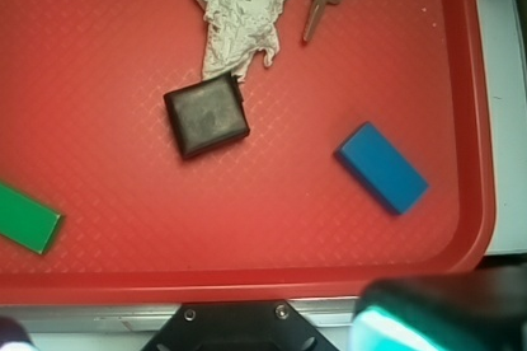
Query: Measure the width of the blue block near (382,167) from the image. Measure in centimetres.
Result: The blue block near (382,167): about 3.3 cm.
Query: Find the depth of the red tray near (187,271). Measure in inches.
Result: It's roughly 10.8 in from the lens.
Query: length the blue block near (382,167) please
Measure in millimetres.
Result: close to 62 mm
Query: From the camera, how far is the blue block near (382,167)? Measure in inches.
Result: Looks like 10.7 in.
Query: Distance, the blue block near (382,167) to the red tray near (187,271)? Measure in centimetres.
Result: 14.5 cm or so.
